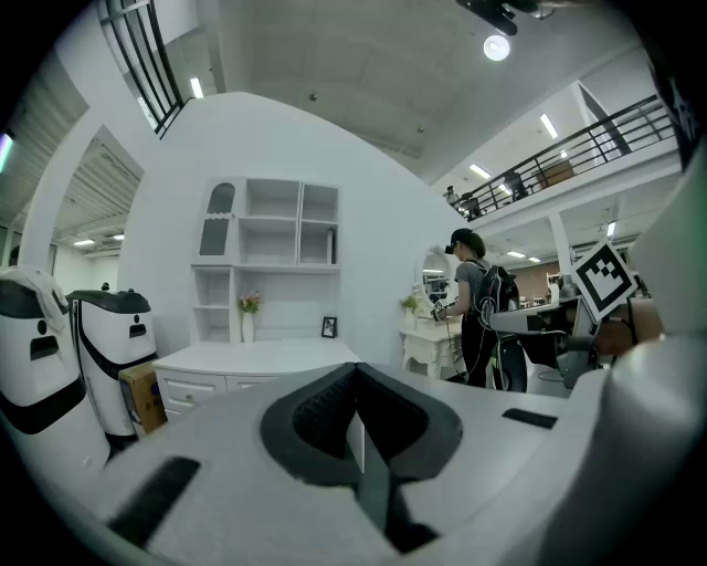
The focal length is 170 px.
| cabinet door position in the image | 220,220 |
